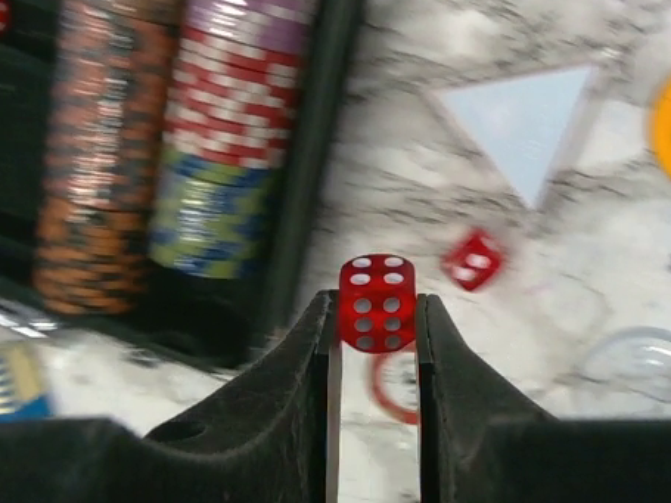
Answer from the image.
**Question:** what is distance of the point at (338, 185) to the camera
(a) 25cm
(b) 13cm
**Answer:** a

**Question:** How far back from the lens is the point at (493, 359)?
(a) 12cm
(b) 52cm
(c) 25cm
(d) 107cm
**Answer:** c

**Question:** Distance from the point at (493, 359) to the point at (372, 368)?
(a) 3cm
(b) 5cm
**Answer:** b

